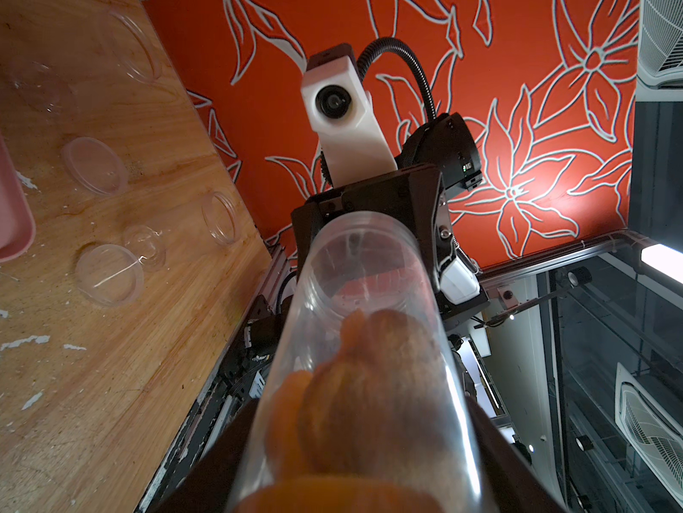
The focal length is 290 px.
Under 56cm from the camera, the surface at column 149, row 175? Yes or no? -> Yes
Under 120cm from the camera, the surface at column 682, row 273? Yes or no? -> Yes
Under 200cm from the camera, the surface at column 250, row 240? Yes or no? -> Yes
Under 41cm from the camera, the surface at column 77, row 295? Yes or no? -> Yes
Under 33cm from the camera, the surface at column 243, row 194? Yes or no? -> No
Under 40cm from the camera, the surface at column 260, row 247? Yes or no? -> No
